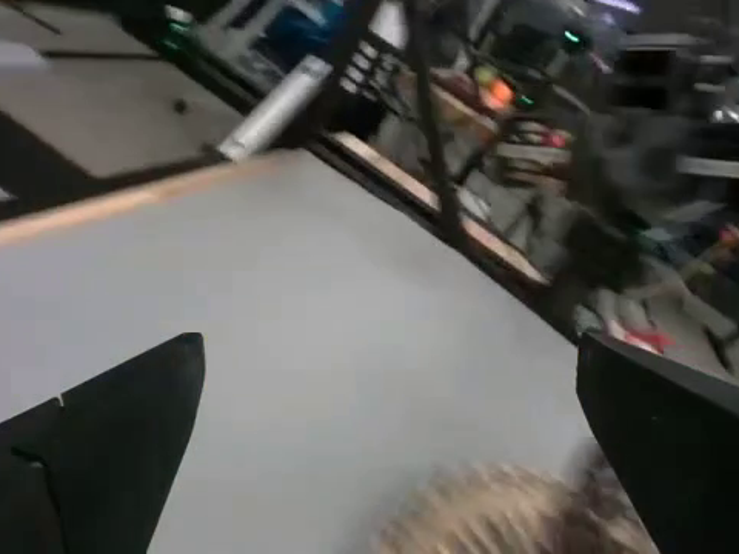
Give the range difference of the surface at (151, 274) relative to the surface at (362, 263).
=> -145 millimetres.
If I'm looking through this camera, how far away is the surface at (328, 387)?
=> 320 millimetres.
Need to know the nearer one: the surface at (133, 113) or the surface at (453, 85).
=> The surface at (453, 85).
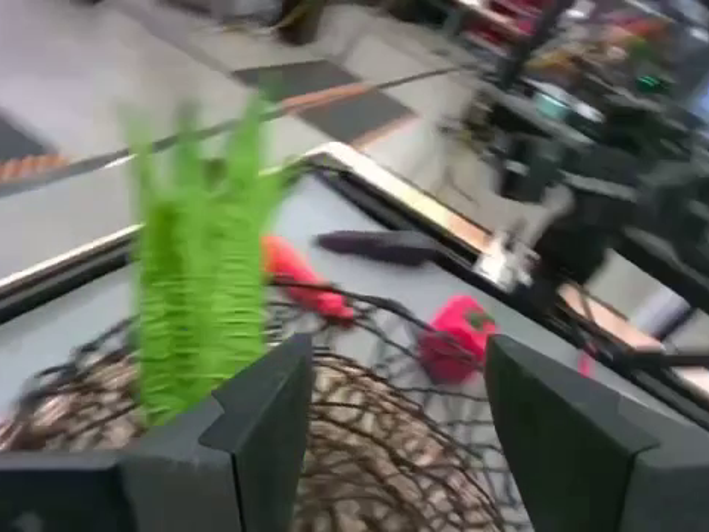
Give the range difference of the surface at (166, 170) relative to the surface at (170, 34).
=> -2811 millimetres.
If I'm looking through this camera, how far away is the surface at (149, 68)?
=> 2621 millimetres.
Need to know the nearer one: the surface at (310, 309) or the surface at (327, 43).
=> The surface at (310, 309).
